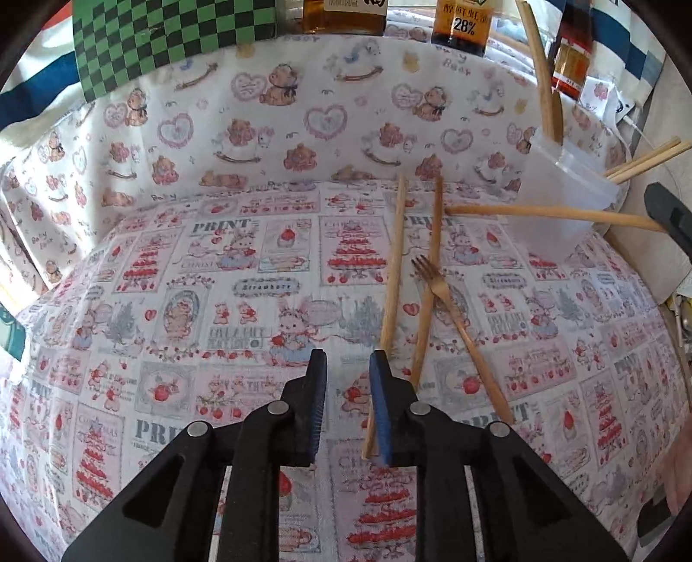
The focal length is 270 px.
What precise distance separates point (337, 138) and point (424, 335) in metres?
0.177

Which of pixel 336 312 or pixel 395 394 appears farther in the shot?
pixel 336 312

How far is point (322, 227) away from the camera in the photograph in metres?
0.203

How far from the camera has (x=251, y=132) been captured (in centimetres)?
18.5

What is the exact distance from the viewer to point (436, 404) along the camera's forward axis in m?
0.124

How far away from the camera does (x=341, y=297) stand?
16.4cm

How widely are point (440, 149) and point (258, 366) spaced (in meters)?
0.250

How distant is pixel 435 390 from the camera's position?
5.07 inches

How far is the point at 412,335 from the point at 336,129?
17.8 centimetres

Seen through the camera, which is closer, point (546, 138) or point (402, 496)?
point (402, 496)

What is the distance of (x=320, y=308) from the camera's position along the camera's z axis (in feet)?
0.518

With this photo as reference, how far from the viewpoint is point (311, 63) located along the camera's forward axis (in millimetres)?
148

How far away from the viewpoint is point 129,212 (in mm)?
216

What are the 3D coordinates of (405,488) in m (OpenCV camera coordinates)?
(0.029, 0.094, 0.097)

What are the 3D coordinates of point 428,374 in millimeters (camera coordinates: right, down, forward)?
(46, 46, 134)

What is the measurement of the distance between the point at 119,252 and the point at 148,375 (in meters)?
0.143

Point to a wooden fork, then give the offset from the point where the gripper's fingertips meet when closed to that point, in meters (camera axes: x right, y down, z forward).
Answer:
[459,329], offset (0.070, -0.010, 0.020)

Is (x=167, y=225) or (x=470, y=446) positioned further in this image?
(x=167, y=225)
